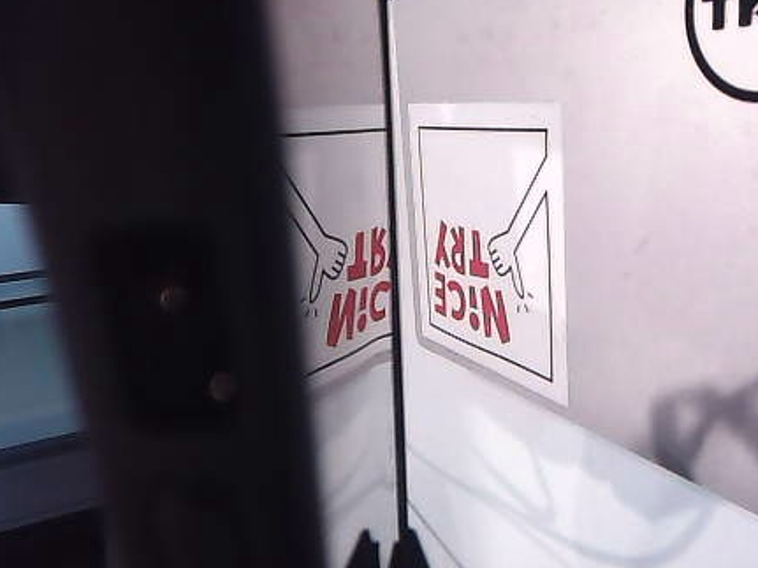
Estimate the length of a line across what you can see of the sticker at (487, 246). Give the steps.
Physical span ≈ 9.0 cm
Endpoints: (484, 104), (491, 370)
Span in pixels = √((491 − 484)² + (370 − 104)²) = 266 px
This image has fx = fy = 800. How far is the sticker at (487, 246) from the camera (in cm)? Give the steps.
Depth = focal length × physical span / span in pixels = 800 × 9.0 / 266 = 27.1 cm
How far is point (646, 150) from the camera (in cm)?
19.6
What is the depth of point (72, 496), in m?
2.86
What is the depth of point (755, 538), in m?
0.21
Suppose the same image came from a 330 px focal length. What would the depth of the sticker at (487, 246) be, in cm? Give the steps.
Depth = focal length × physical span / span in pixels = 330 × 9.0 / 266 = 11.2 cm
